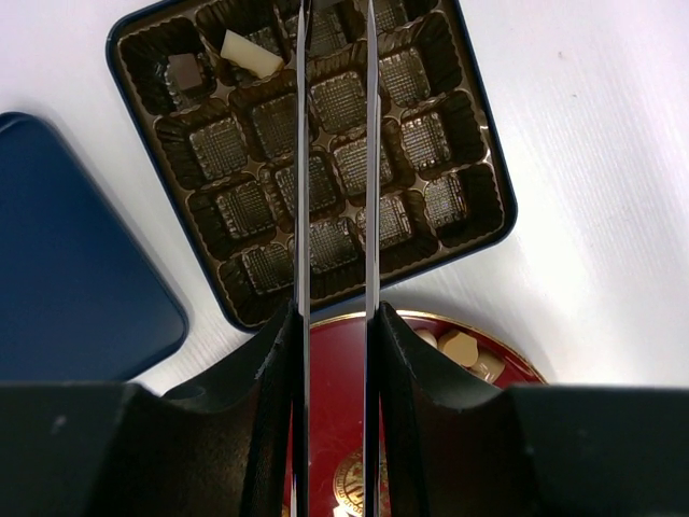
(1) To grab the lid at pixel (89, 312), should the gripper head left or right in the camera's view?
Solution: left
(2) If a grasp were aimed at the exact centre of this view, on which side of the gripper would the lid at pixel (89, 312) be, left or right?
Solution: left
